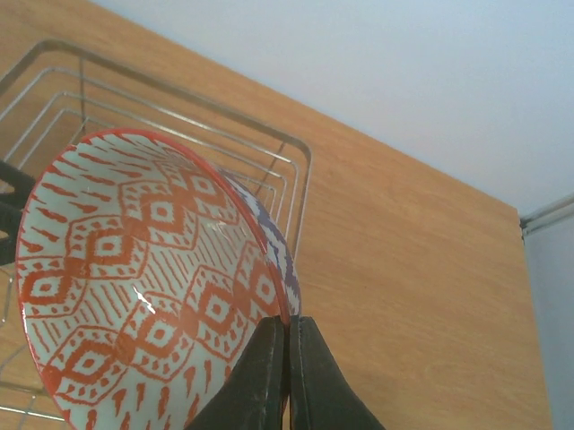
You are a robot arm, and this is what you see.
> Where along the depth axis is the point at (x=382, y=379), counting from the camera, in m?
0.435 m
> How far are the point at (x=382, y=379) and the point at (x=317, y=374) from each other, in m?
0.430 m
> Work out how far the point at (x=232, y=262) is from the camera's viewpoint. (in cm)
14.5 cm
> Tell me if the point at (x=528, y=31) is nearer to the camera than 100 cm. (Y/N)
Y
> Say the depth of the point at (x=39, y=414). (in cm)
30.5 cm
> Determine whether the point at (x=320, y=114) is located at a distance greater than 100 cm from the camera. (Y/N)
N
